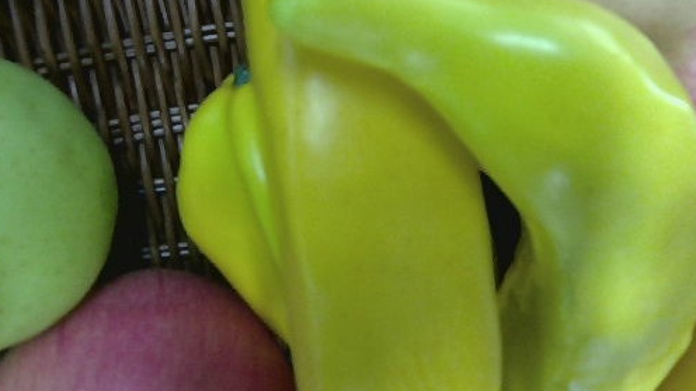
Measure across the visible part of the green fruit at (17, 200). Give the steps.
Actual span ~ 6.2 cm
Opposite edges: (17, 65), (17, 344)
Apparent span = 344 - 65 = 279 px
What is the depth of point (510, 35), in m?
0.092
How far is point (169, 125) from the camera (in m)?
0.190
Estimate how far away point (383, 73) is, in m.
0.101
